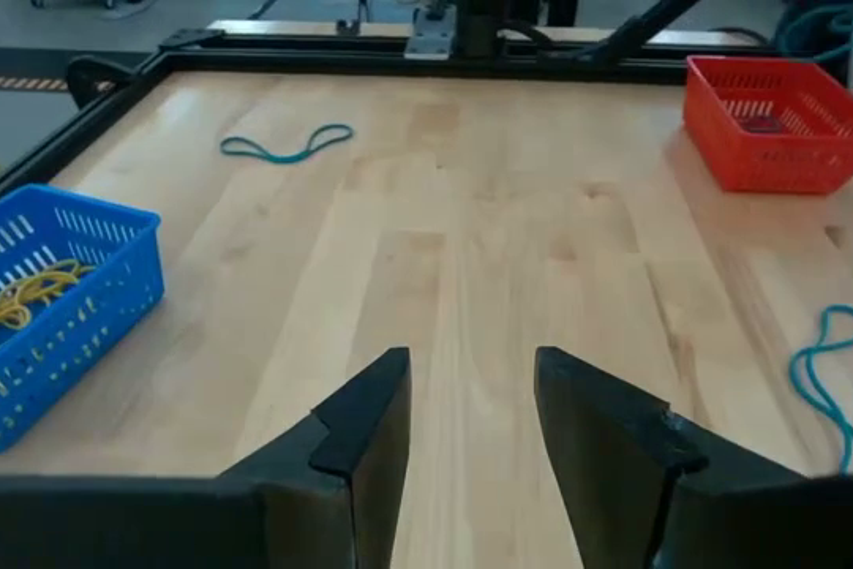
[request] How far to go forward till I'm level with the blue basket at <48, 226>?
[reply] 23.3 cm
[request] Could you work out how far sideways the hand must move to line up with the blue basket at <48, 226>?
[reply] 26.2 cm to the left
